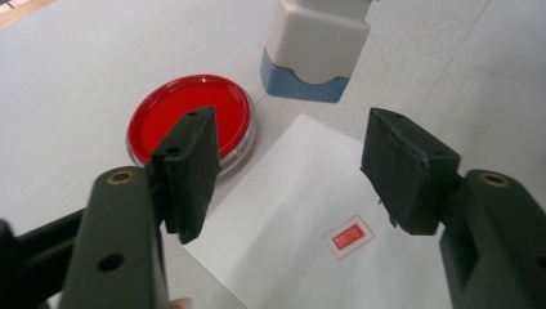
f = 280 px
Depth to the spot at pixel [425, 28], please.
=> The spot at pixel [425, 28] is at a depth of 22.0 cm.
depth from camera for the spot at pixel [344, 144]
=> From where the picture was taken, the spot at pixel [344, 144] is about 16.6 cm away.
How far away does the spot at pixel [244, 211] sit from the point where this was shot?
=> The estimated depth of the spot at pixel [244, 211] from the camera is 14.9 cm.
